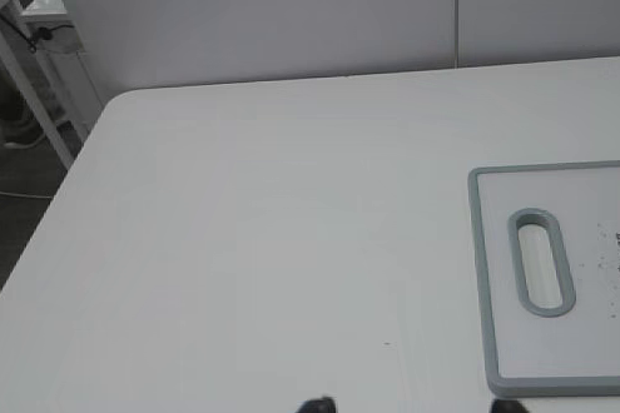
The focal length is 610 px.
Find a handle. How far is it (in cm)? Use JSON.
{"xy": [524, 218], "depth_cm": 49.8}
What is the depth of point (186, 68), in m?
0.67
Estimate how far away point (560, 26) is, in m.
0.65
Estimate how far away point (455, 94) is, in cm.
63.4
